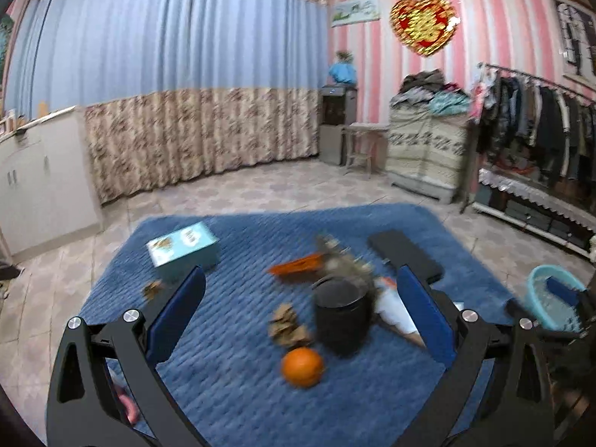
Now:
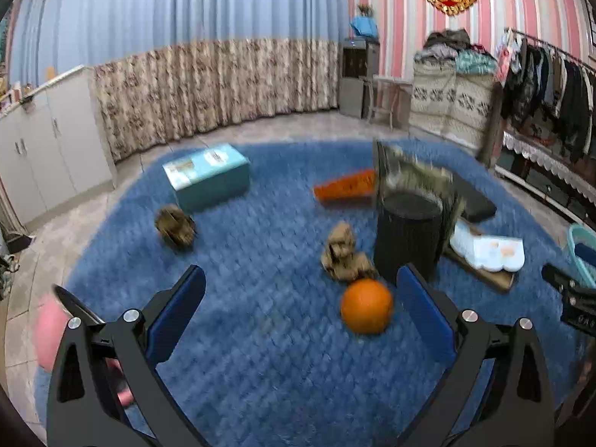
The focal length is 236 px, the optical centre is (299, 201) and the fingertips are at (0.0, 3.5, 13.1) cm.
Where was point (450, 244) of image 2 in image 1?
[381, 316]
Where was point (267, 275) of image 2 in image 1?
[228, 339]
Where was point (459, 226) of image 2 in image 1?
[395, 297]
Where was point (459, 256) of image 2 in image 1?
[390, 325]
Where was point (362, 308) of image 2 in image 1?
[294, 369]
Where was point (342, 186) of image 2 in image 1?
[294, 265]
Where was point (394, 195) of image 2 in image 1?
[327, 282]
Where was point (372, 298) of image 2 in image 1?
[304, 362]
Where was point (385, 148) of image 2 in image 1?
[324, 242]
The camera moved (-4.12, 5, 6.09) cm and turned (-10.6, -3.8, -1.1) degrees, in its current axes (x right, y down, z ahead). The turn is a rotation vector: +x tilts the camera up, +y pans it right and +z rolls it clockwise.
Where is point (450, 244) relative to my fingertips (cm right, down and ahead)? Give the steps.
Match in image 1: (381, 316)
Lens distortion: too large to triangulate
Depth by eye ≈ 21.6 cm
Right of the camera ≈ 16.5 cm
Down from the camera ≈ 4.7 cm
Offset = (right, down, depth) − fingertips = (16.5, 4.7, 21.6) − (0.0, 3.5, 13.1) = (16.5, 1.2, 8.5) cm
Between the fingers? no
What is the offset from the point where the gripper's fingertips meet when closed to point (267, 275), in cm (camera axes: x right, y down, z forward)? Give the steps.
Match in image 1: (228, 339)
Lens distortion: too large to triangulate
Depth by eye ≈ 21.4 cm
Right of the camera ≈ -3.1 cm
Down from the camera ≈ 7.0 cm
Offset = (right, down, depth) − fingertips = (-3.1, 7.0, 21.4) − (0.0, 3.5, 13.1) = (-3.1, 3.5, 8.3) cm
Between the fingers? no
